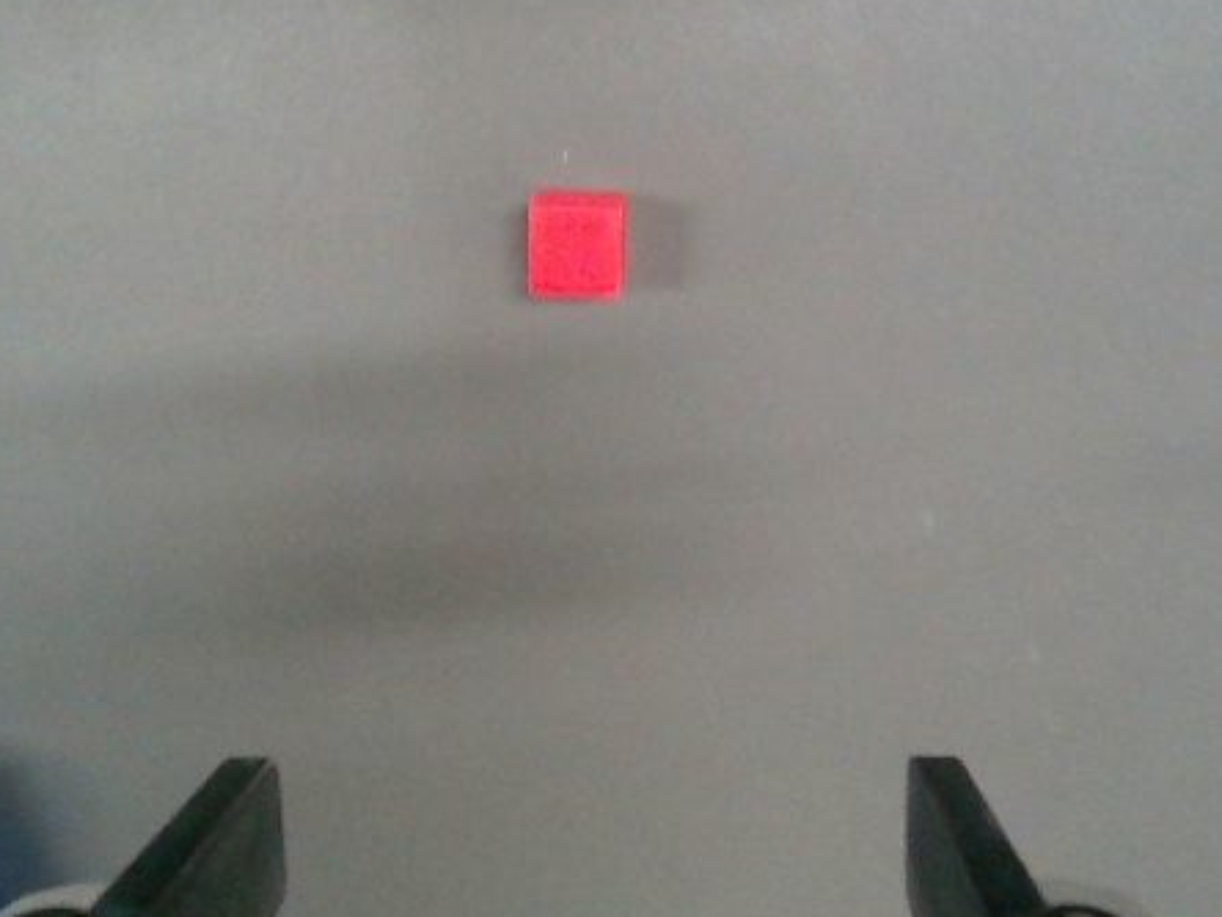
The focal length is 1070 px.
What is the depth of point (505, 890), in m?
0.537
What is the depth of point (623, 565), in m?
0.481
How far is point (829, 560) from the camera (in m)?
0.477
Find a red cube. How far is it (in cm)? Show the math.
Pixel: (571, 229)
Edges: (577, 191), (577, 296)
Apparent size = 296 - 191 = 105 px
Actual size: about 4.0 cm
Depth = focal length * actual size / apparent size = 1070 * 4.0 / 105 = 40.8 cm
